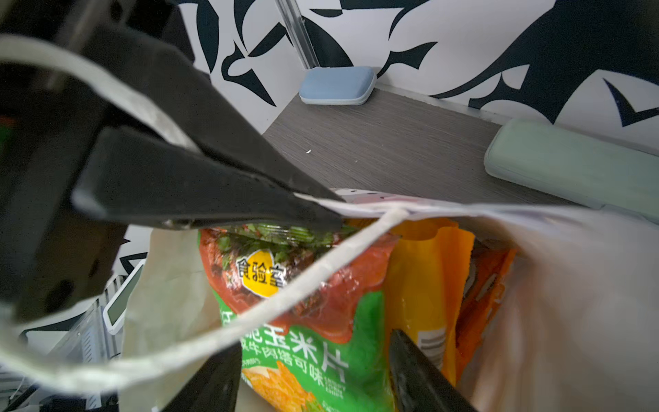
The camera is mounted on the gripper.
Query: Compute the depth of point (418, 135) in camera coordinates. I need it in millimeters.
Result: 403 millimeters
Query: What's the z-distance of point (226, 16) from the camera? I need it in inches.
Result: 19.1 inches
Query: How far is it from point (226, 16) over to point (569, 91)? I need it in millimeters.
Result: 597 millimeters
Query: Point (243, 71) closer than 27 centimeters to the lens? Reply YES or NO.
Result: NO
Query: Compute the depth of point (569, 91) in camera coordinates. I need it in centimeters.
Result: 29.8 centimeters
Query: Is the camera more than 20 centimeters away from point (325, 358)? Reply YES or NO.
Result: NO
